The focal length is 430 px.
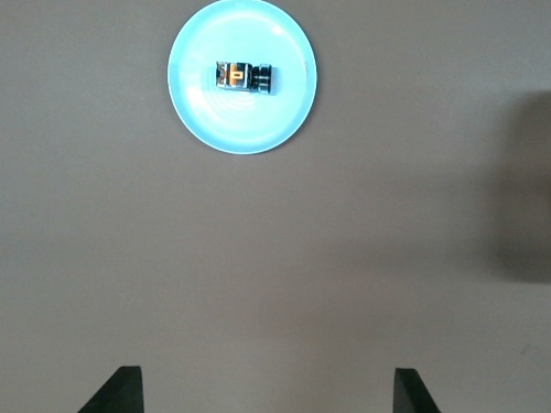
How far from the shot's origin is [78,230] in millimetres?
606

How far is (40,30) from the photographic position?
0.565 meters

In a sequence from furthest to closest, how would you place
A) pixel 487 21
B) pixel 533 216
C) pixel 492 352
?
pixel 492 352
pixel 533 216
pixel 487 21

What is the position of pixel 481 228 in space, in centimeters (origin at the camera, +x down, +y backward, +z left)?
(3.0, -56.6, -28.0)

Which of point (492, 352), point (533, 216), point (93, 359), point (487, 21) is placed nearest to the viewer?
point (487, 21)

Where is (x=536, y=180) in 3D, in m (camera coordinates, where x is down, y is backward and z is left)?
(-0.035, -0.551, -0.346)

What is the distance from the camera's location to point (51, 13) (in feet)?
1.839

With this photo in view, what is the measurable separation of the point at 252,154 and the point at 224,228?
0.108 meters

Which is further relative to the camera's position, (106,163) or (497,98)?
(106,163)

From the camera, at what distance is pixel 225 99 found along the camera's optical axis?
21.99 inches

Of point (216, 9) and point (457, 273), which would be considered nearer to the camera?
point (216, 9)

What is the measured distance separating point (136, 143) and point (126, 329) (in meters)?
0.271

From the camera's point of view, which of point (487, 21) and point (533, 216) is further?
point (533, 216)

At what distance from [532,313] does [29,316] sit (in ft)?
2.398

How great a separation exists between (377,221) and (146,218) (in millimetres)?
317

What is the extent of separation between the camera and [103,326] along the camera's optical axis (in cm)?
62.8

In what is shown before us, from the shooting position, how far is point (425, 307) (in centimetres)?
59.0

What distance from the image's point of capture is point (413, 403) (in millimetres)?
121

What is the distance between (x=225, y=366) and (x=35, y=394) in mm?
301

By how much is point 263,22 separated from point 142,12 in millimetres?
153

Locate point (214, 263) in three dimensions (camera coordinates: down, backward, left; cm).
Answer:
(8.1, -60.0, 8.5)

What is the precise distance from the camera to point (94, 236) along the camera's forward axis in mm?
606

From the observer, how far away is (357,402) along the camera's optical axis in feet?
2.040
